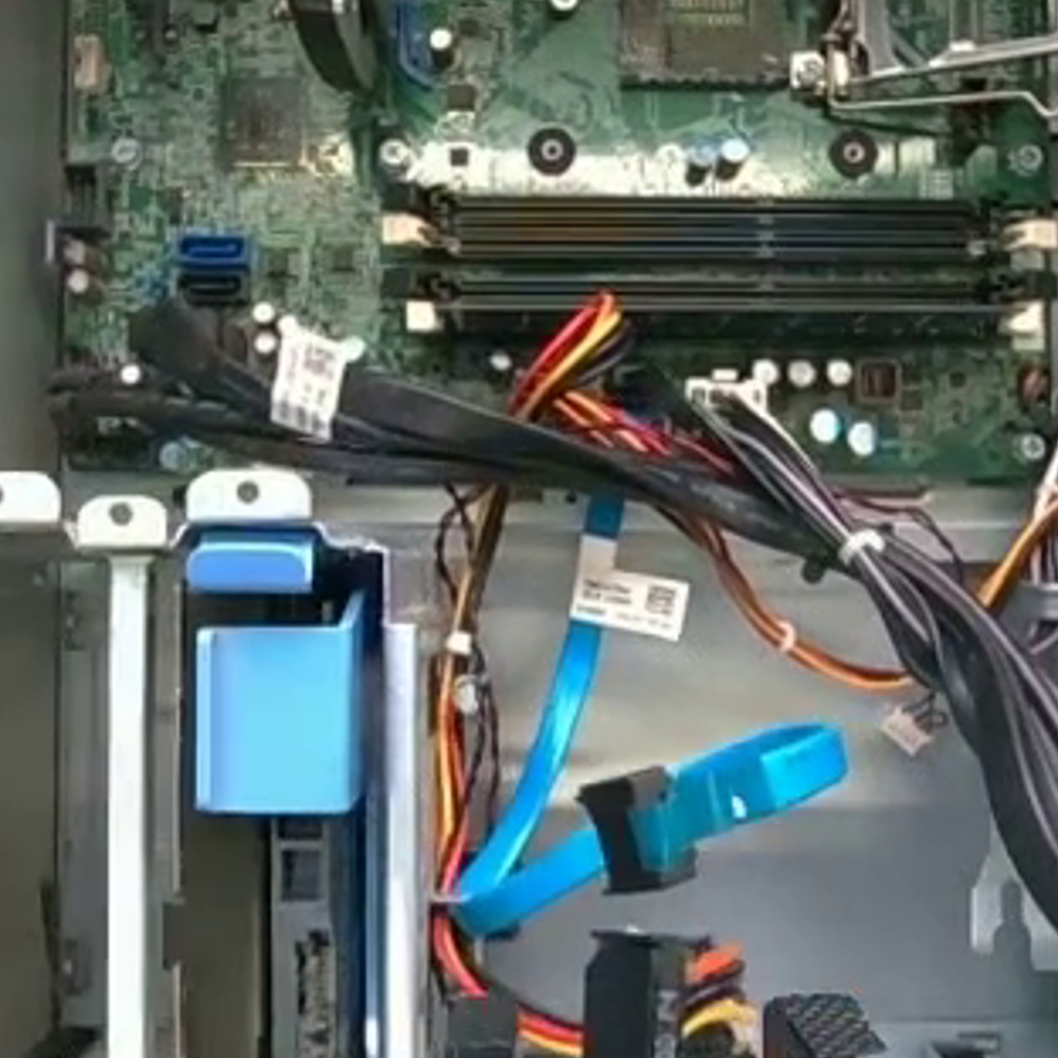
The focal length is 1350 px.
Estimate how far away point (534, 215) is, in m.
0.324
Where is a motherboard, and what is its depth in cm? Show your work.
Position in the image: (483, 18)
Opposite edges: (71, 53), (1057, 100)
Size in the image = sqrt((1057 - 71)^2 + (100 - 53)^2) = 987 px
Physical size: about 23.8 cm
Distance = focal length * physical size / size in the image = 1350 * 23.8 / 987 = 32.6 cm
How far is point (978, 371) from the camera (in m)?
0.334
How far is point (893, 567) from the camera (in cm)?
26.9
